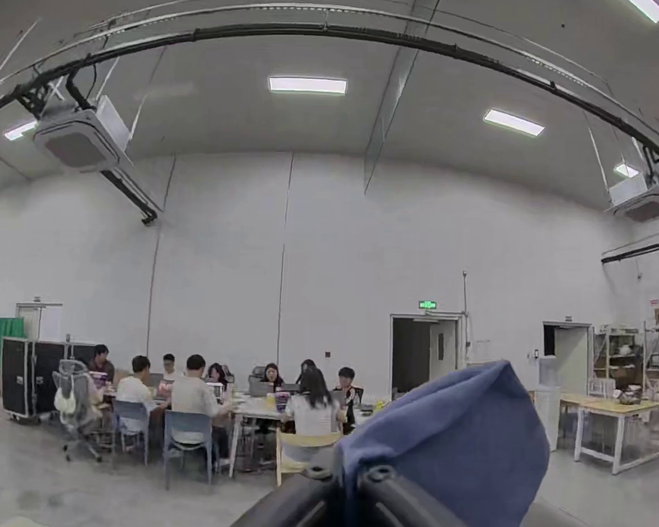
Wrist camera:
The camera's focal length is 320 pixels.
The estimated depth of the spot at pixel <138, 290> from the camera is 5.58 m.
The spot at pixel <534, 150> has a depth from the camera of 5.73 m.
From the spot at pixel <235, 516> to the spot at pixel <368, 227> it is 5.33 m.
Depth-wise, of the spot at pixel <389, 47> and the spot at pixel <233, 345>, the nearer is the spot at pixel <389, 47>.
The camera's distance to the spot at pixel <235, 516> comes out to 1.93 m.
